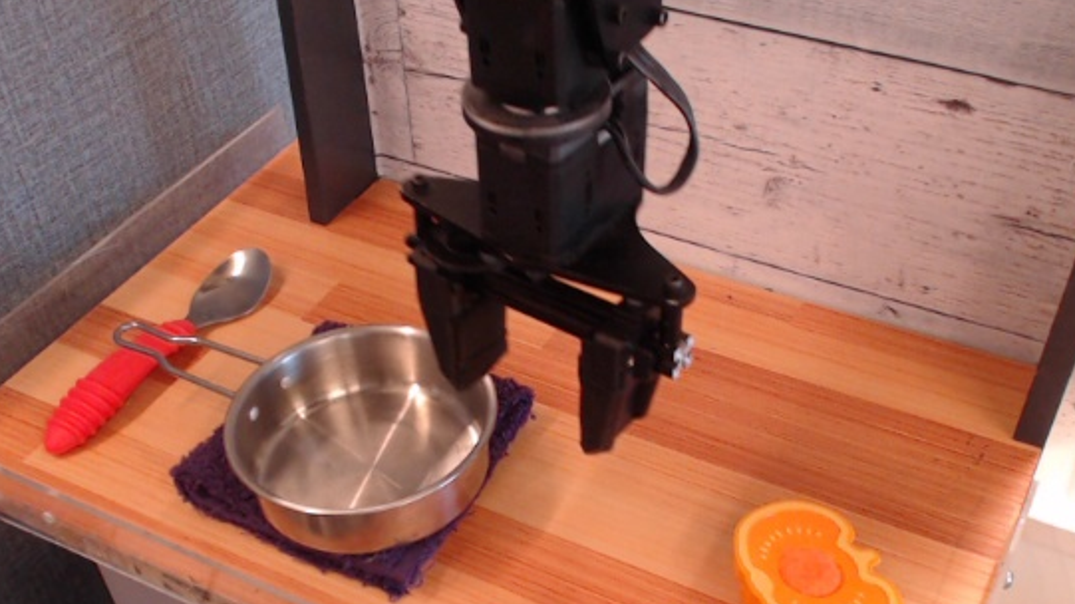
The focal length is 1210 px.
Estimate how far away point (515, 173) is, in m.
0.329
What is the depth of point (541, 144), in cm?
31.2
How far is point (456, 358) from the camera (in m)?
0.394
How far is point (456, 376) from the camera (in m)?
0.398
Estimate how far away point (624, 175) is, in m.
0.352
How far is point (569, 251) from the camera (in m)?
0.344
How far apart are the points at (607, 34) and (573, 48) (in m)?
0.009
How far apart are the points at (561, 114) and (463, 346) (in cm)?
10.4
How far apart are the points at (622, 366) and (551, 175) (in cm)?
5.8
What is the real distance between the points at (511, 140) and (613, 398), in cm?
8.2
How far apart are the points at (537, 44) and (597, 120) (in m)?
0.027
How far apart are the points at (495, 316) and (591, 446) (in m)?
0.060
